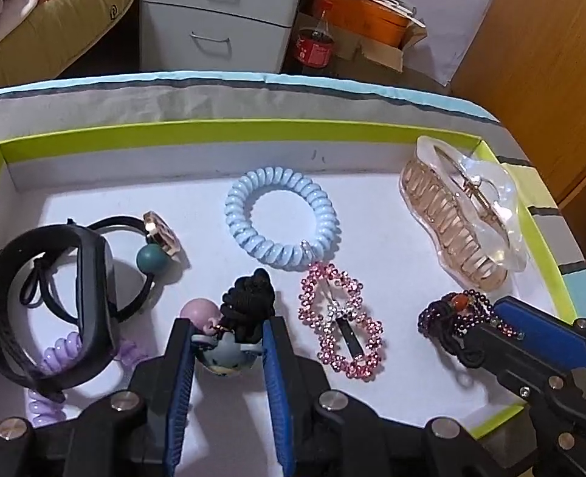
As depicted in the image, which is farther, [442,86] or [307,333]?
[442,86]

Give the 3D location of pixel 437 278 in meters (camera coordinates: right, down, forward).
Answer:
(0.078, 0.021, 0.188)

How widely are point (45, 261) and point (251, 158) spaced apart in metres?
0.108

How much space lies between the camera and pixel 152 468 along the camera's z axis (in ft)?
0.207

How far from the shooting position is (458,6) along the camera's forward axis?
1.043 meters

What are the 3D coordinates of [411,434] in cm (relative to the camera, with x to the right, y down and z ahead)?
(3.0, 4.6, 7.7)

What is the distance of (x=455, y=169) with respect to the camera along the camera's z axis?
192 mm

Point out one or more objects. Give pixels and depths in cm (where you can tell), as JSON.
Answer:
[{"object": "purple coil tie", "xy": [63, 356]}, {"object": "black wristband", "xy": [37, 301], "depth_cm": 12.2}, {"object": "blue coil tie", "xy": [282, 218]}, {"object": "pink crystal clip", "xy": [341, 322], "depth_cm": 15.2}, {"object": "bead hair tie", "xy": [151, 249]}]

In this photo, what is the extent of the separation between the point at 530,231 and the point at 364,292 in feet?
0.389

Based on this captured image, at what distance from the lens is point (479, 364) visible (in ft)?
0.470

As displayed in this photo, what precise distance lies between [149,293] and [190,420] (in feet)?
0.172

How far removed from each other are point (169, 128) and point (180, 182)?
29 mm

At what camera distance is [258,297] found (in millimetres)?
130

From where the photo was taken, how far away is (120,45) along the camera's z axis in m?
0.885

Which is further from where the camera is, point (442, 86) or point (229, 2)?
point (442, 86)

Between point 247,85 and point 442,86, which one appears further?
point 442,86

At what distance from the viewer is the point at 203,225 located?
164mm

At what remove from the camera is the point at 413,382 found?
15.2 centimetres
